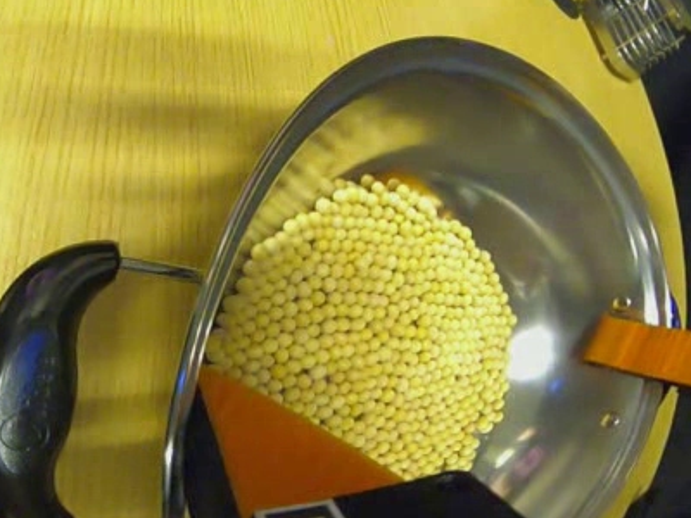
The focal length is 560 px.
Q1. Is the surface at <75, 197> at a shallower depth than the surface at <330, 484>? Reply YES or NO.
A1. NO

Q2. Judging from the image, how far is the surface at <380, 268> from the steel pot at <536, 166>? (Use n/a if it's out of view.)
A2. 10 cm

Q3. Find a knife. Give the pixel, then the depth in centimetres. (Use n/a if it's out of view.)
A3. n/a

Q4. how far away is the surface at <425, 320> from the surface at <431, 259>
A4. 3 cm

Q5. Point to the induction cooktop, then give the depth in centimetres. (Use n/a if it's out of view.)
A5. n/a

